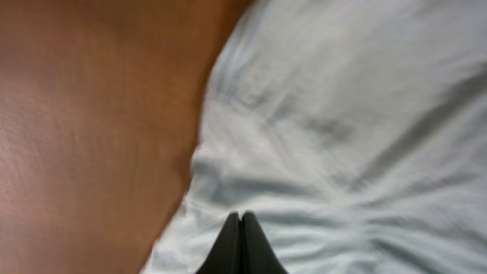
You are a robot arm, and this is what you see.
Do we move right or left to line up with the T-shirt at pixel (x=343, y=114)? Right
What distance is the T-shirt at pixel (x=343, y=114) from the camera at? A rough figure will do. Approximately 18 centimeters
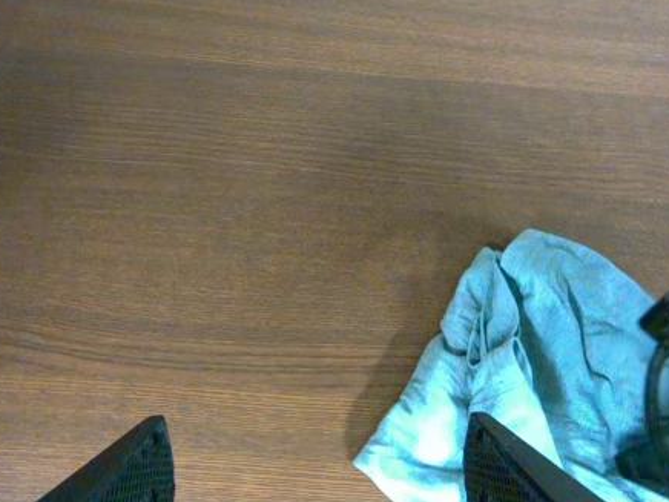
Do we move right or left to line up with the shirt at pixel (x=551, y=341)? Right
What distance is the shirt at pixel (x=551, y=341) from the camera at? A rough figure will do. Approximately 37 centimeters
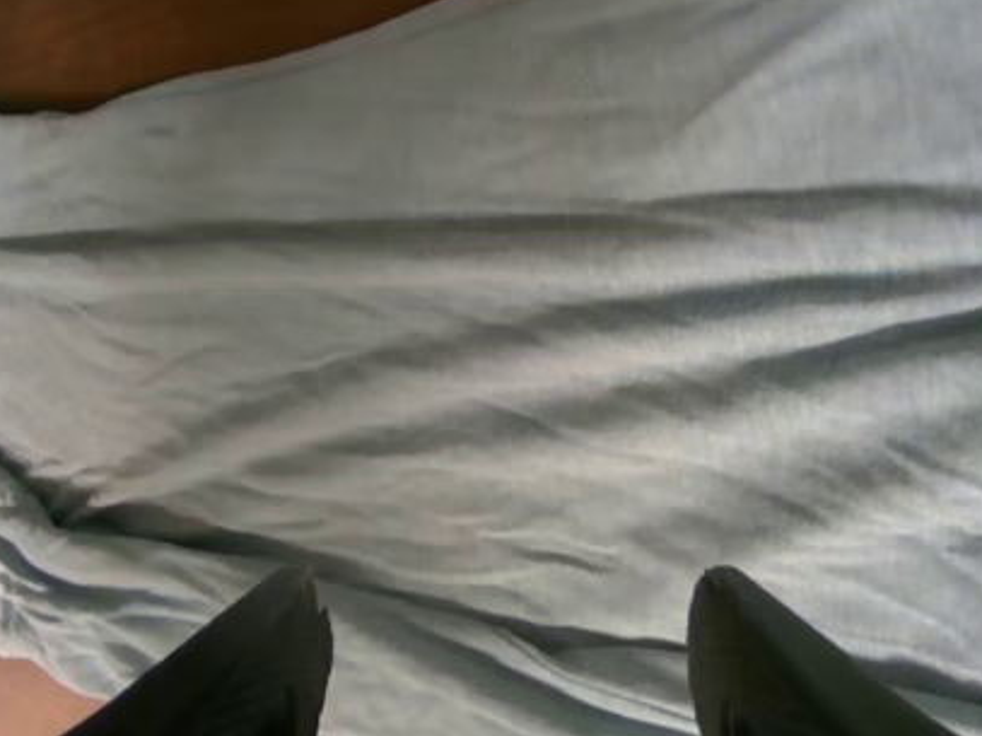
What distance is the shirt at pixel (x=536, y=302) from the camera at? A rough figure will do. Approximately 22 centimeters
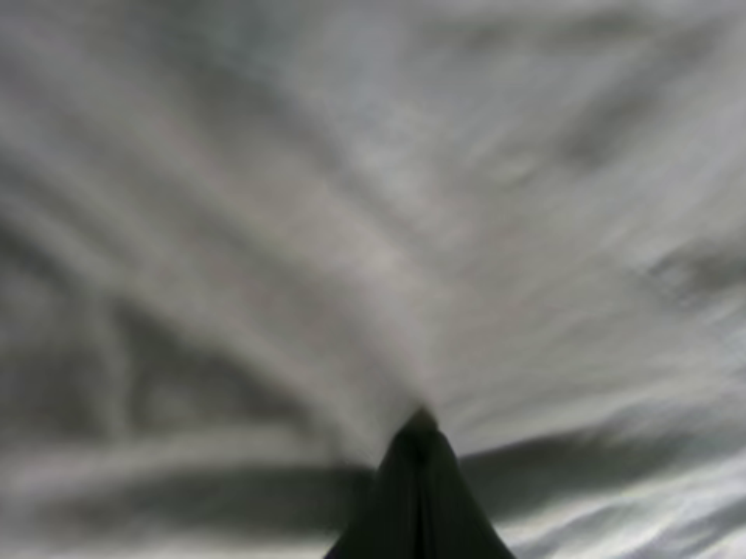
What distance is the cloth at pixel (x=390, y=202) from the camera at? A rough figure will do. Approximately 7 centimeters
